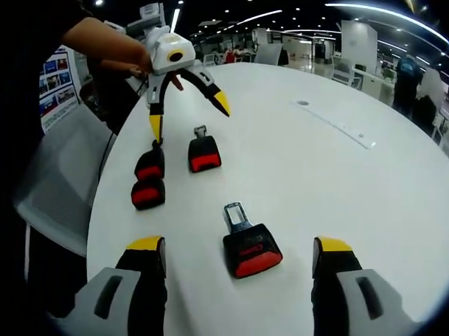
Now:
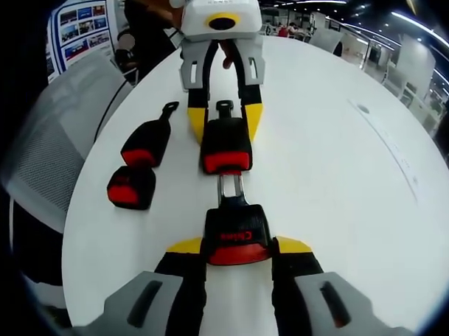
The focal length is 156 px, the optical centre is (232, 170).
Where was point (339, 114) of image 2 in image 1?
[281, 114]
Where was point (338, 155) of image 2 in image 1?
[283, 140]
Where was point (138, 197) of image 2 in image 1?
[158, 192]
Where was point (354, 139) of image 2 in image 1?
[295, 127]
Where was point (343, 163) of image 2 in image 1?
[288, 143]
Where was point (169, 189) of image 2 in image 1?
[175, 188]
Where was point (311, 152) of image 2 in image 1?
[262, 144]
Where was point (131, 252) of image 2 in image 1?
[157, 234]
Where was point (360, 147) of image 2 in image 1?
[301, 130]
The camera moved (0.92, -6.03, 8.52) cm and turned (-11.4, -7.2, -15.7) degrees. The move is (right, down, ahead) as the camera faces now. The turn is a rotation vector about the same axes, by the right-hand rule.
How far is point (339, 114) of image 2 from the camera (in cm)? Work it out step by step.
Match in image 1: (281, 114)
Lens distortion: too large to triangulate
Depth ≈ 23.9 cm
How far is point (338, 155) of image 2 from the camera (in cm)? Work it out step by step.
Match in image 1: (283, 140)
Lens distortion: too large to triangulate
Depth ≈ 17.9 cm
